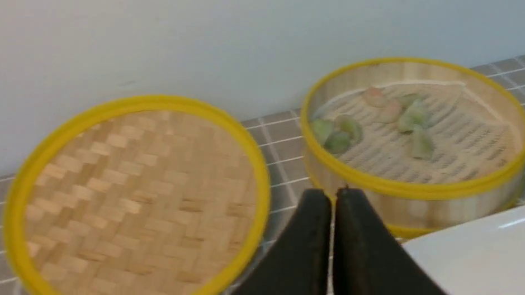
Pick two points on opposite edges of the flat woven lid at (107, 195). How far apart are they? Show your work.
Actual span ≈ 26.4 cm
Edge pixels: (9, 195), (270, 195)
Span in the image = 270 - 9 = 261 px
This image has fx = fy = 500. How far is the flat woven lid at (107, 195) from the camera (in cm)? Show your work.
Depth = focal length * actual span / span in the image = 500 * 26.4 / 261 = 50.6 cm
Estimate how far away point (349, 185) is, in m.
0.519
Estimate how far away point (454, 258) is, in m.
0.491
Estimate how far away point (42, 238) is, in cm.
50.4
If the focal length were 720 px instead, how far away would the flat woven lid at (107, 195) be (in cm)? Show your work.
Depth = focal length * actual span / span in the image = 720 * 26.4 / 261 = 72.8 cm
